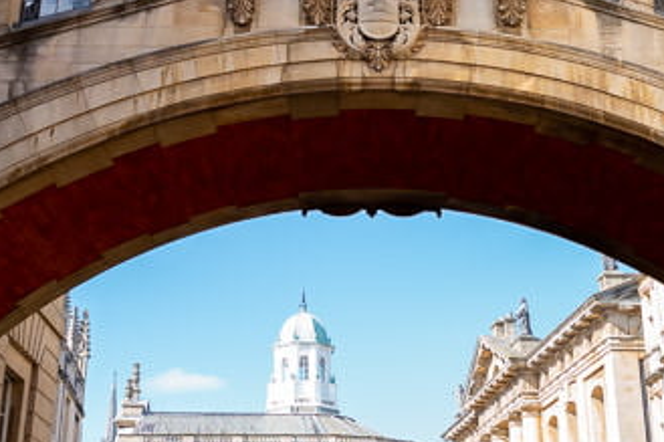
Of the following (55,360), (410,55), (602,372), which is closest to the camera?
(410,55)

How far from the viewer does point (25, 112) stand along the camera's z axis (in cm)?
1249

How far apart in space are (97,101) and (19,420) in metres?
7.77

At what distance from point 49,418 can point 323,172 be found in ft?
27.0

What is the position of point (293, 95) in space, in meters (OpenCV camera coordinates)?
(-0.42, -1.40, 12.67)

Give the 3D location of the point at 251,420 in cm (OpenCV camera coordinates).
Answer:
(-541, 1350, 7906)

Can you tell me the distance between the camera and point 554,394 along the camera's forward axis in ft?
163

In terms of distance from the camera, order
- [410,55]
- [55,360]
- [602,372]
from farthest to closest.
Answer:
[602,372], [55,360], [410,55]

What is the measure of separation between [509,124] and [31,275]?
611 centimetres

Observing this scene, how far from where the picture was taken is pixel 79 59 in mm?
12671

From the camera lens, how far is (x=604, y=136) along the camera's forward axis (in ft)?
41.1

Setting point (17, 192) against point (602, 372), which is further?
point (602, 372)

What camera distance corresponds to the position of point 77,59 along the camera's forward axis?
12672mm

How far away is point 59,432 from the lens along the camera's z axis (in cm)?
3653

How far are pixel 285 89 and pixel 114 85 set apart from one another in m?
1.85

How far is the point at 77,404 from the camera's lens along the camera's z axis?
39.9 m

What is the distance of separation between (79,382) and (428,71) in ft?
102

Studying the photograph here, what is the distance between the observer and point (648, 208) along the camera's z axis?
13.4 metres

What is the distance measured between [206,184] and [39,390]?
6751 mm

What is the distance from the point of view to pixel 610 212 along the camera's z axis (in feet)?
45.8

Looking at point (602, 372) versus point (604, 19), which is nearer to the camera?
point (604, 19)

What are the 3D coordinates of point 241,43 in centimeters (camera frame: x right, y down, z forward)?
(-99, -196, 1254)

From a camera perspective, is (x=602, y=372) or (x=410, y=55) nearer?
(x=410, y=55)
